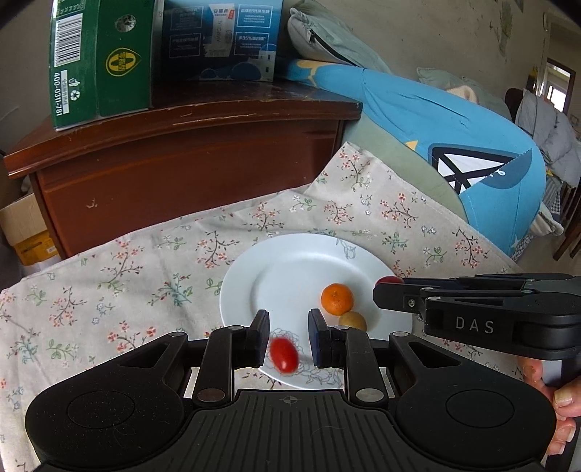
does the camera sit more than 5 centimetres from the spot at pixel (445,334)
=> yes
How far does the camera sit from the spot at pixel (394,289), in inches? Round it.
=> 7 inches
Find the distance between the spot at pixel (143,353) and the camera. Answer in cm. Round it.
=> 8 centimetres
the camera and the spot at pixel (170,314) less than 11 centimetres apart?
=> no
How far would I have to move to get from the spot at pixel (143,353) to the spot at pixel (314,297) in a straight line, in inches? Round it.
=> 9 inches
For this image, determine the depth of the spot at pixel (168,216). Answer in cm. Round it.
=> 34 centimetres
